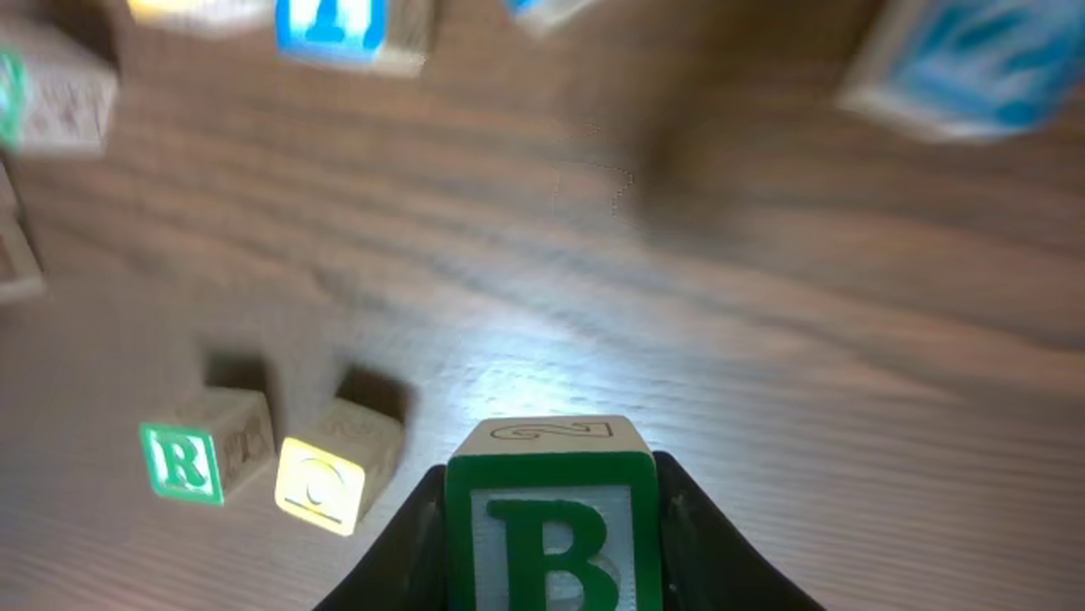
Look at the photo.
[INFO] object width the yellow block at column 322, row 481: 3.0 cm
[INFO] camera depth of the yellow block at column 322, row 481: 18.3 cm
